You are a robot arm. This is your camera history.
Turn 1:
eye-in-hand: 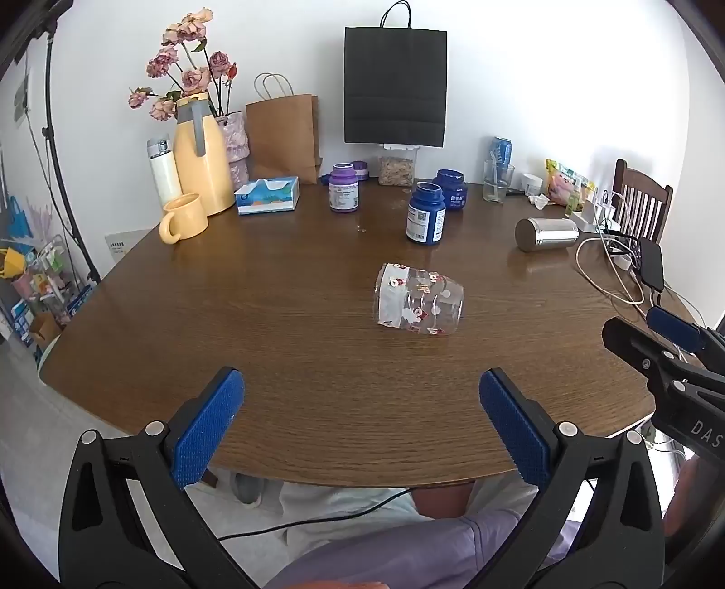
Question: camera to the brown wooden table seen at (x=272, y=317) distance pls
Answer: About 340 millimetres from the camera.

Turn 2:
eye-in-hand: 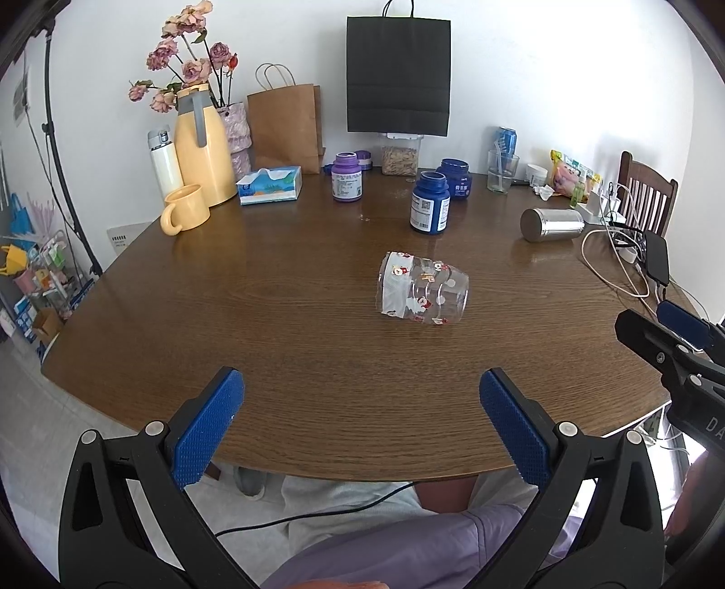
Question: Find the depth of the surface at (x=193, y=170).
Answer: It's about 522 millimetres away.

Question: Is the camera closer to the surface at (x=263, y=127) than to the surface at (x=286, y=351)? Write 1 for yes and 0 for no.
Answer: 0

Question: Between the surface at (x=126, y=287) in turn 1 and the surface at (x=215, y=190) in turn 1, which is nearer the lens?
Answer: The closer one is the surface at (x=126, y=287) in turn 1.

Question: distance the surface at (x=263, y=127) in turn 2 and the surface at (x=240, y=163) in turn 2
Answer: Looks like 127 millimetres.

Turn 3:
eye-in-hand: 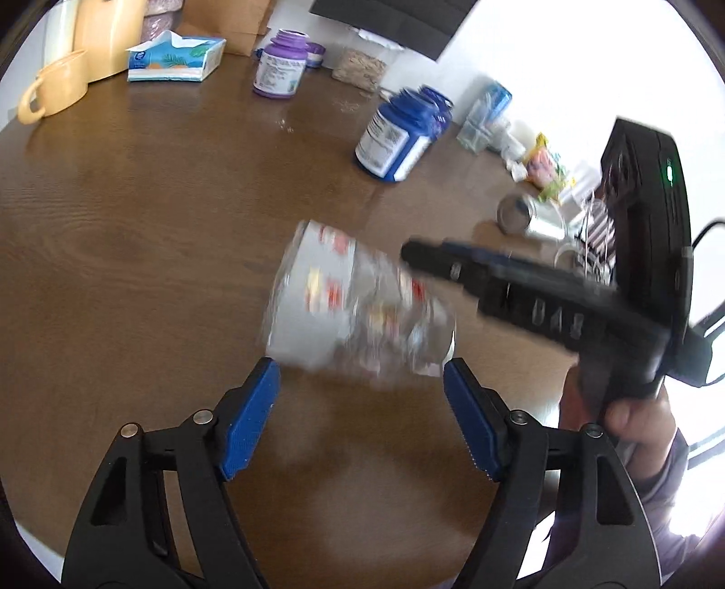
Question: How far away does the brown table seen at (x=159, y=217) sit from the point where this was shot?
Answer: It's about 159 millimetres away.

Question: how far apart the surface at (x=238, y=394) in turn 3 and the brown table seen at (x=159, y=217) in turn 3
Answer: Straight line: 158 millimetres.

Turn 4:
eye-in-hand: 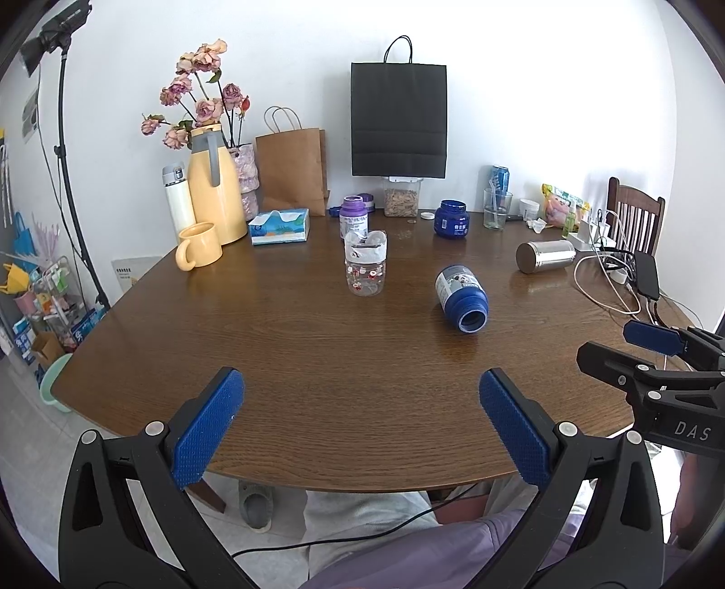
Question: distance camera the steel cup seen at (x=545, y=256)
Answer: The steel cup seen at (x=545, y=256) sits about 468 millimetres away.

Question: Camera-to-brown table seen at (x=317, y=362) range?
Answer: It's about 328 millimetres away.

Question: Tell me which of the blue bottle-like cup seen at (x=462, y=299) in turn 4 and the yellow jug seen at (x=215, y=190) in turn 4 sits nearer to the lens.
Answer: I'd say the blue bottle-like cup.

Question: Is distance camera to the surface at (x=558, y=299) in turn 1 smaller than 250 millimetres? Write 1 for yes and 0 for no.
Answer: 0

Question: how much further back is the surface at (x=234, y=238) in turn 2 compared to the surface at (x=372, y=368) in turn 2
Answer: It's 201 millimetres farther away.

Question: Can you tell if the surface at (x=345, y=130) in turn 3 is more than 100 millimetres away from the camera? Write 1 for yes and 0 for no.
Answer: 1

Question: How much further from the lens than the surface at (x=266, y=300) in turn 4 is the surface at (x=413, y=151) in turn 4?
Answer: That's about 214 millimetres.

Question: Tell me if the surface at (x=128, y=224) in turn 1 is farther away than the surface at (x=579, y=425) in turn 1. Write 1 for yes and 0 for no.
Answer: 1

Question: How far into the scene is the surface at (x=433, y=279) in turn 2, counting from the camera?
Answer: I'd say 277 millimetres.

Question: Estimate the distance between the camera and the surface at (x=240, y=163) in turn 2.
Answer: Somewhere near 714 millimetres.

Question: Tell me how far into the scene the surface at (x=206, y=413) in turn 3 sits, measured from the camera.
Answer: I'd say 67 millimetres.

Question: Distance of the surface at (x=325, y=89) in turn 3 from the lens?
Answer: It's about 389 millimetres away.

